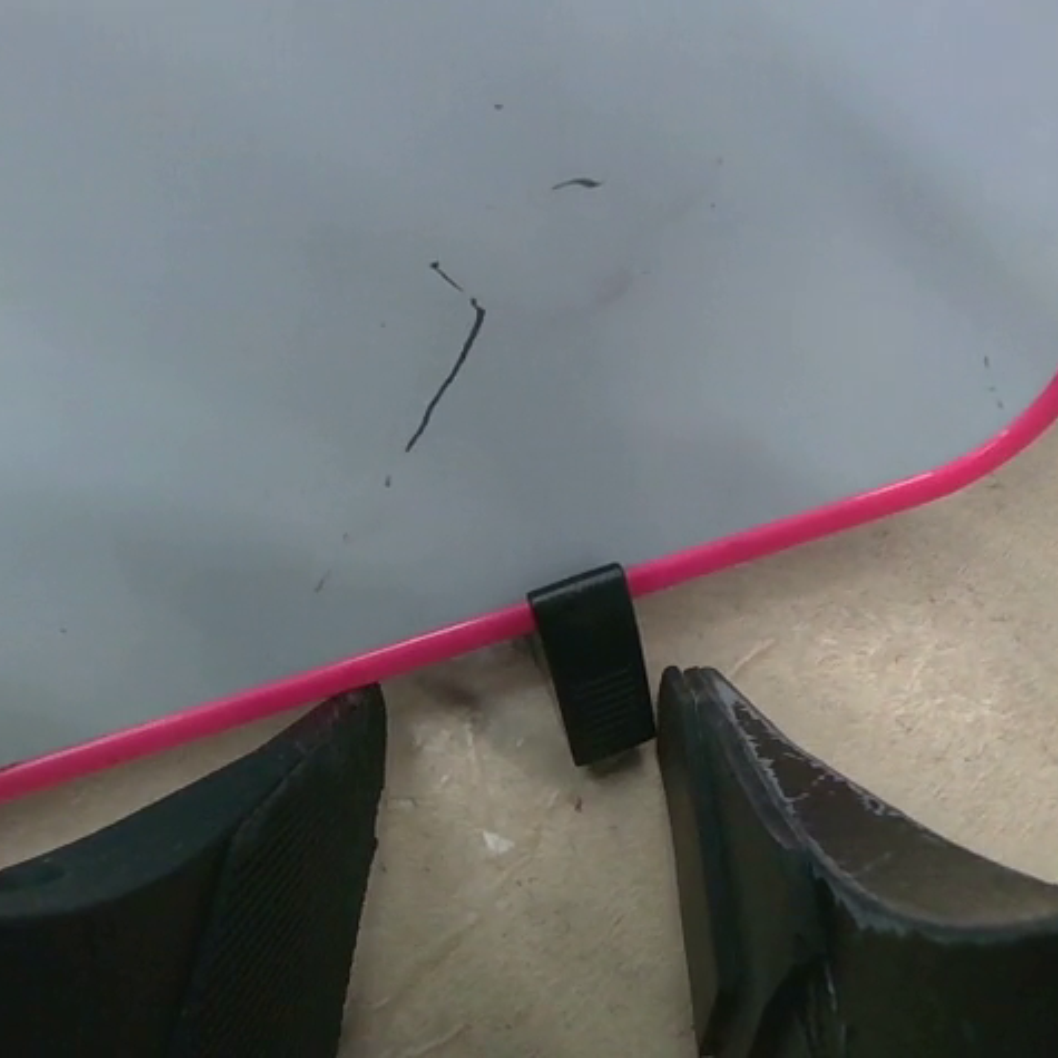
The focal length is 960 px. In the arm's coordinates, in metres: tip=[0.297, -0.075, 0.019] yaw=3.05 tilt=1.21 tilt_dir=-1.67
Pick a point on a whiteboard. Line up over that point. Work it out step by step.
Whiteboard: at (92, 250)
Going straight down, the gripper lands at: (538, 688)
Offset right in the image ≈ -0.043 m
Offset up in the image ≈ 0.027 m
Image right, in the arm's axes = (cos(yaw), sin(yaw)) = (cos(3.05), sin(3.05)) = (-0.996, 0.091)
Image up, in the arm's axes = (-sin(yaw), cos(yaw)) = (-0.091, -0.996)
Move = offset right × image right + offset up × image up = -0.043 × (-0.996, 0.091) + 0.027 × (-0.091, -0.996) = (0.040, -0.031) m
New position = tip + move = (0.297, -0.075) + (0.040, -0.031) = (0.337, -0.106) m
Length of the move = √(0.040² + (-0.031)²) = 0.051 m
Lined up to begin with (within 0.02 m)? 0.051 ≥ 0.02, so no
